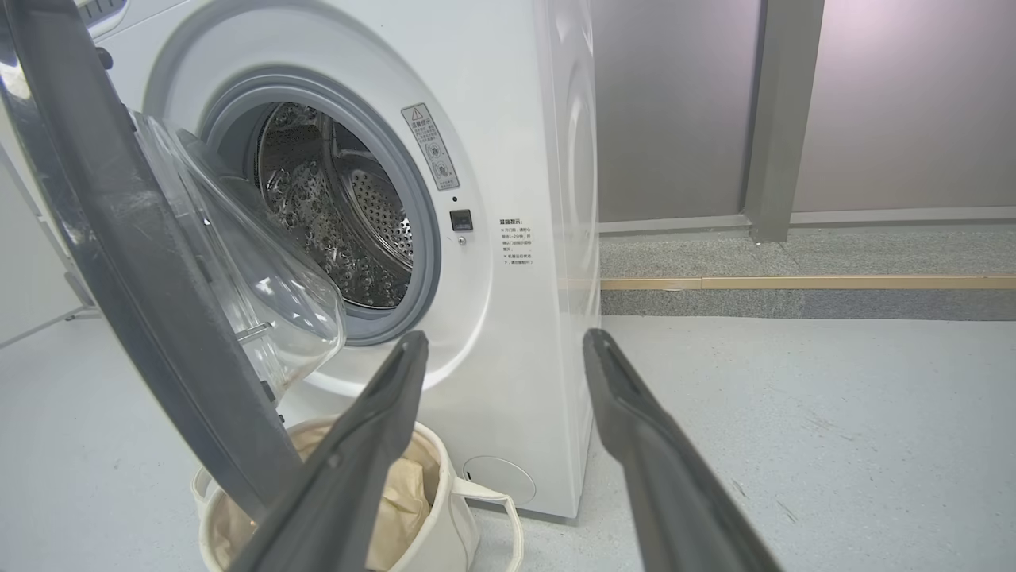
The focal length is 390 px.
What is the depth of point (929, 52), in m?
0.90
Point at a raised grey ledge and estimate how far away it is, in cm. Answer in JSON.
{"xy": [833, 253], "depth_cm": 102.9}
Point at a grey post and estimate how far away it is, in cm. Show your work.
Location: (782, 120)
Endpoints: (752, 117), (806, 122)
Span in the image = sqrt((806 - 752)^2 + (122 - 117)^2) = 54 px
True span ≈ 13.6 cm
Depth = focal length * true span / span in the image = 390 * 13.6 / 54 = 98.2 cm
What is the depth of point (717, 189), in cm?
121.5
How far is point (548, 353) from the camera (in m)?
0.44
